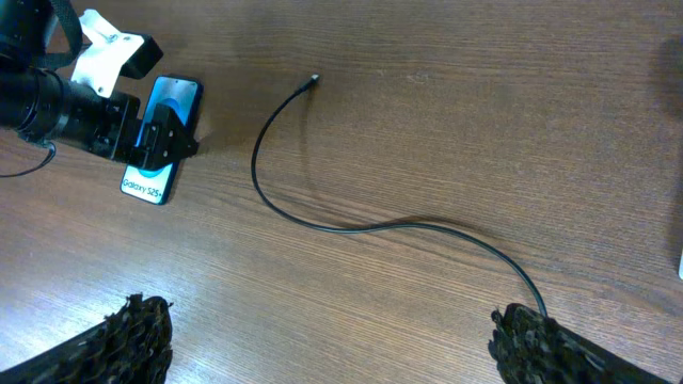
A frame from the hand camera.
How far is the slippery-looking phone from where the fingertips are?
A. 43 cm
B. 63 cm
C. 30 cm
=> A.
